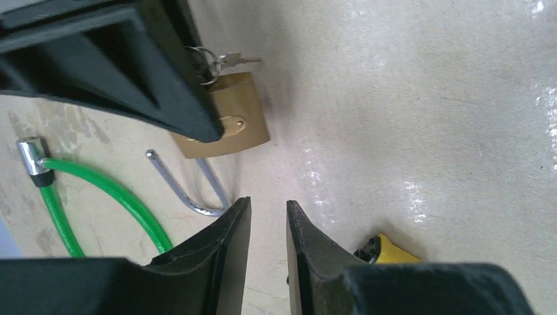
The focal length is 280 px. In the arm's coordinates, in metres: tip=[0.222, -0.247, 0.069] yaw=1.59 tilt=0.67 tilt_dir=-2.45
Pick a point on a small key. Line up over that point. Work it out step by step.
Small key: at (228, 60)
Spot straight below the gripper: (308, 169)
Gap right in the image: about -0.037 m
Gap up in the image: about 0.073 m
Image right, in the arm's axes = (cos(yaw), sin(yaw)) = (cos(1.59), sin(1.59)) = (-0.019, 1.000)
Image up, in the arm's axes = (-sin(yaw), cos(yaw)) = (-1.000, -0.019)
Move = gap right * image right + gap up * image up = -0.037 * (-0.019, 1.000) + 0.073 * (-1.000, -0.019) = (-0.072, -0.038) m
Goal = tip + move = (0.222, -0.247) + (-0.072, -0.038) = (0.150, -0.285) m
Distance to move = sqrt((-0.072)^2 + (-0.038)^2) = 0.081 m
Lined up to begin with (within 0.02 m)? 0.081 >= 0.02, so no
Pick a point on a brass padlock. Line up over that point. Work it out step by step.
Brass padlock: at (232, 91)
Spot straight below the gripper: (308, 169)
Gap right in the image: about -0.027 m
Gap up in the image: about 0.057 m
Image right, in the arm's axes = (cos(yaw), sin(yaw)) = (cos(1.59), sin(1.59)) = (-0.019, 1.000)
Image up, in the arm's axes = (-sin(yaw), cos(yaw)) = (-1.000, -0.019)
Move = gap right * image right + gap up * image up = -0.027 * (-0.019, 1.000) + 0.057 * (-1.000, -0.019) = (-0.056, -0.028) m
Goal = tip + move = (0.222, -0.247) + (-0.056, -0.028) = (0.166, -0.275) m
Distance to move = sqrt((-0.056)^2 + (-0.028)^2) = 0.063 m
Lined up to begin with (within 0.02 m)? 0.063 >= 0.02, so no
